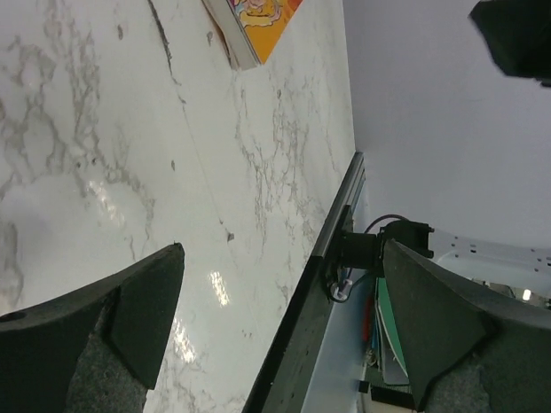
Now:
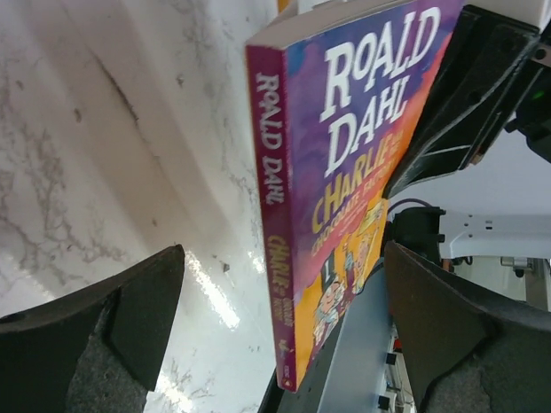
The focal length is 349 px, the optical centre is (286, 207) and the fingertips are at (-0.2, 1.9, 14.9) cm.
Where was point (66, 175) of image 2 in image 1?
[102, 86]
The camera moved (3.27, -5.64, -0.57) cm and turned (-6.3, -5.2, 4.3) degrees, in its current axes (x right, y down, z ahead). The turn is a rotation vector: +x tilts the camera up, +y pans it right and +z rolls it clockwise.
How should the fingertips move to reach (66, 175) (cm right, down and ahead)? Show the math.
Match in image 1: (102, 86)
Lens distortion: small
With the camera's turn undone = (102, 86) rotated by (6.3, 5.2, -4.3) degrees = (124, 61)
Parallax in y = 61 - 175 = -114 px
Pixels from centre = 61 - 207 = -146 px
Depth = (focal length * move down - pixels from centre * move ahead) / parallax = (349 * (-5.64) - (-146) * (-0.57)) / (-114) = (-1968.36 - 83.22) / (-114) = -2051.58 / (-114) = 18.0 cm
Right of the camera ≈ -11.5 cm
Down from the camera ≈ -1.6 cm
Offset = (right, down, depth) - fingertips = (-11.5, -1.6, 18.0) - (-0.2, 1.9, 14.9) = (-11.3, -3.5, 3.1) cm
Between the fingers? no
